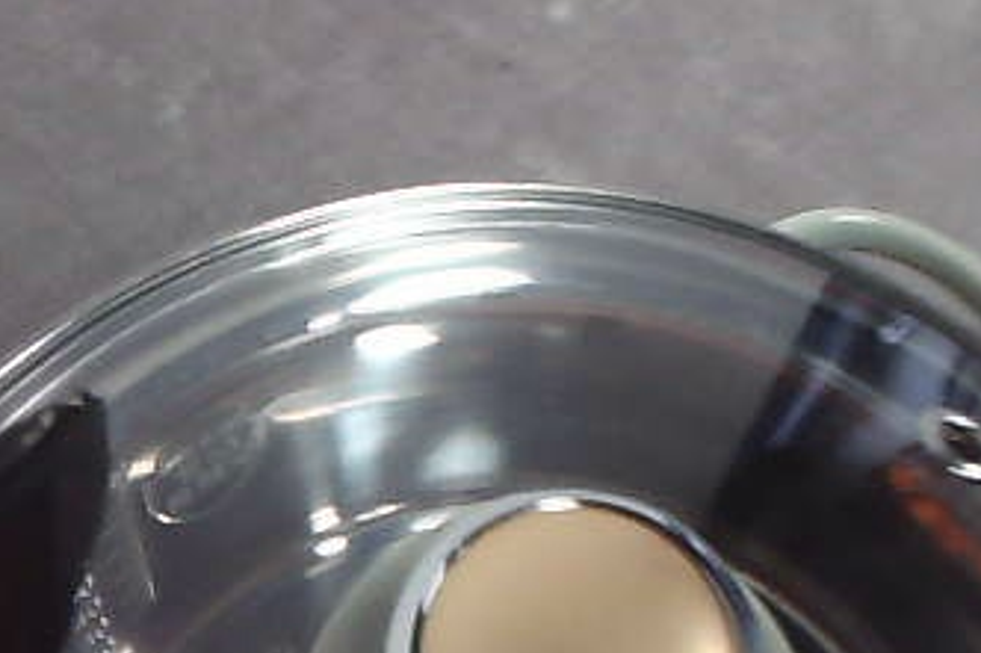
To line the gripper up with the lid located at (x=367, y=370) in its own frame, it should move 3.9 centimetres to the left and 6.1 centimetres down.
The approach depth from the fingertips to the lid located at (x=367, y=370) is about 12.0 centimetres.
